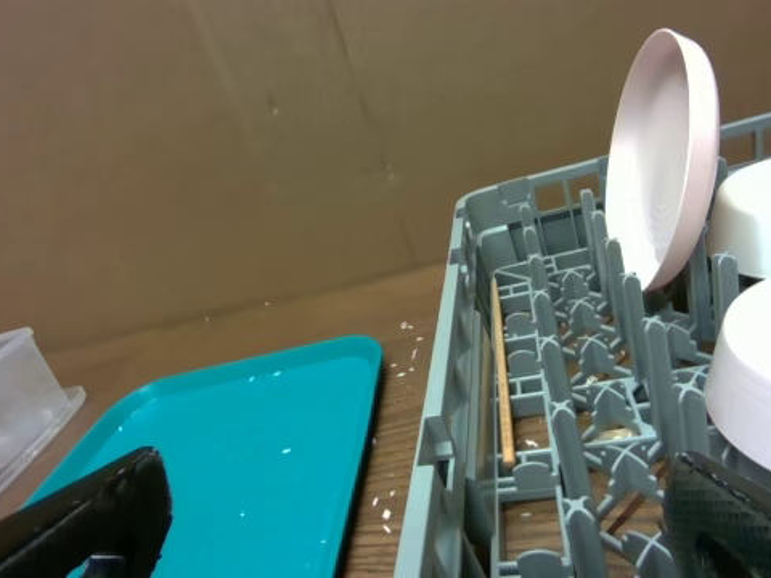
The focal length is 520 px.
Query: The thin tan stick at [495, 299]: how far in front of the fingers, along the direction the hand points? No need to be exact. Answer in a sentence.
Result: Only counting the approach direction, the thin tan stick at [495, 299] is forward of the fingertip plane by 36 centimeters.
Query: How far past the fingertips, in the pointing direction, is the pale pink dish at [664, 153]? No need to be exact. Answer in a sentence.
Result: Ignoring sideways offset, the pale pink dish at [664, 153] is ahead of the fingertips along the gripper's axis by 33 centimeters.
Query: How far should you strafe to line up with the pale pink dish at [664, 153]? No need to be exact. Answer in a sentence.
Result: The lateral shift required before the jaws line up with the pale pink dish at [664, 153] is 19 centimeters right.
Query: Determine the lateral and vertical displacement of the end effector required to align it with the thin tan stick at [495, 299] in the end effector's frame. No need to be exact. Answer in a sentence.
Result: Aligning the claw with the thin tan stick at [495, 299] in the end effector's frame takes 7 centimeters right and 14 centimeters down.
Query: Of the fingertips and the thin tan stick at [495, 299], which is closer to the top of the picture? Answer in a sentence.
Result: The thin tan stick at [495, 299] is closer to the top edge than the fingertips.
